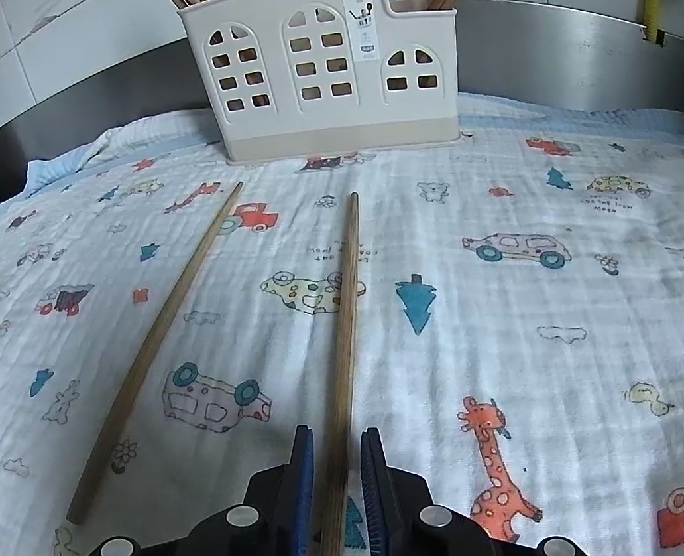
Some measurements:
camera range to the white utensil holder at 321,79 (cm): 26.9
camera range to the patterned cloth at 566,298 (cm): 16.5
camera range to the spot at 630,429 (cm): 11.2
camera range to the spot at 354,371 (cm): 15.1
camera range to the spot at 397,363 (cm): 15.1
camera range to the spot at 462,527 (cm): 6.6
